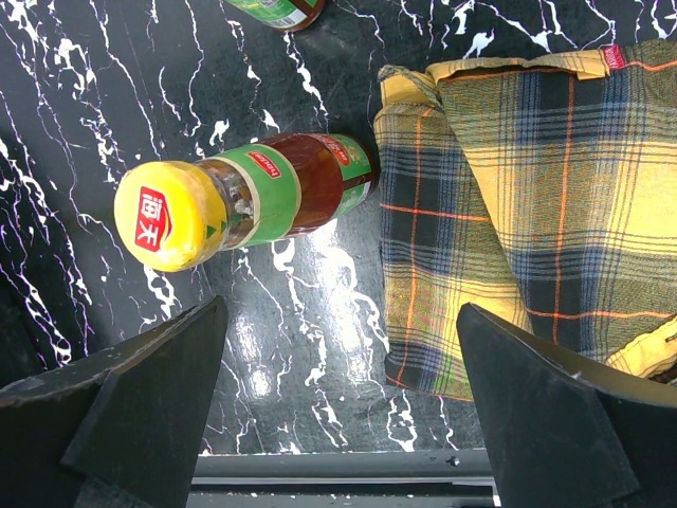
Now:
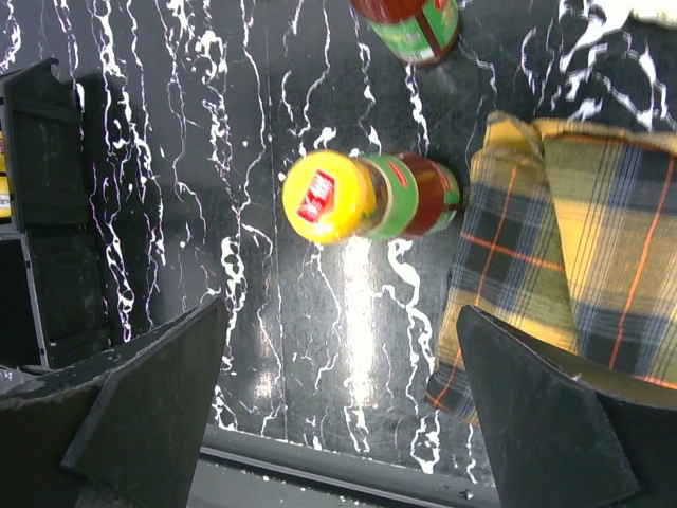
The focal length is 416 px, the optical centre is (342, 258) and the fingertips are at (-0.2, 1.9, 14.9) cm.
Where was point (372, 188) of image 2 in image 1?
[217, 194]
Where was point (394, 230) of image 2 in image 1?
[275, 230]
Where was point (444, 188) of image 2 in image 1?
[341, 163]
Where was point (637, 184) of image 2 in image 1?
[541, 113]
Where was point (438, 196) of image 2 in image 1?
[335, 174]
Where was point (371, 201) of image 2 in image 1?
[219, 209]
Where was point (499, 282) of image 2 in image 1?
[430, 246]
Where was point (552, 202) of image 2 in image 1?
[463, 151]
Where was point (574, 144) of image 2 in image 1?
[470, 83]
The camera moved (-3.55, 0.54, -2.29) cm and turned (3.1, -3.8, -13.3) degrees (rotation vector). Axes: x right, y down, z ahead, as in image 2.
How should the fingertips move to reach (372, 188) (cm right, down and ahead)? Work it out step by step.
In image 1: (217, 194)
Lens distortion: small
Without the rotation = (217, 194) rotated by (-3.1, 3.8, 13.3) degrees = (262, 194)
Parallax in x = 262 − 372 = -110 px
Pixels from centre = 262 − 342 = -80 px
Depth = (focal length × move right − pixels from centre × move ahead) ÷ parallax = (416 × (-3.55) − (-80) × (-2.29)) ÷ (-110) = (-1476.8 − 183.2) ÷ (-110) = -1660 ÷ (-110) = 15.1 cm
Right of the camera = (x − centre x) × depth ÷ focal length = (372 − 342) × 15.1 ÷ 416 = 1.1 cm
Down from the camera = (y − centre y) × depth ÷ focal length = (188 − 258) × 15.1 ÷ 416 = -2.5 cm
From the fingertips = (right, down, depth) − fingertips = (1.1, -2.5, 15.1) − (-0.2, 1.9, 14.9) = (1.3, -4.4, 0.2) cm
Between the fingers? no
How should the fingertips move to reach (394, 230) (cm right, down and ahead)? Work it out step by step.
In image 1: (275, 230)
Lens distortion: small
Without the rotation = (275, 230) rotated by (-3.1, 3.8, 13.3) degrees = (309, 241)
Parallax in x = 309 − 394 = -85 px
Pixels from centre = 309 − 342 = -33 px
Depth = (focal length × move right − pixels from centre × move ahead) ÷ parallax = (416 × (-3.55) − (-33) × (-2.29)) ÷ (-85) = (-1476.8 − 75.57) ÷ (-85) = -1552.37 ÷ (-85) = 18.3 cm
Right of the camera = (x − centre x) × depth ÷ focal length = (394 − 342) × 18.3 ÷ 416 = 2.3 cm
Down from the camera = (y − centre y) × depth ÷ focal length = (230 − 258) × 18.3 ÷ 416 = -1.2 cm
From the fingertips = (right, down, depth) − fingertips = (2.3, -1.2, 18.3) − (-0.2, 1.9, 14.9) = (2.5, -3.1, 3.4) cm
Between the fingers? no
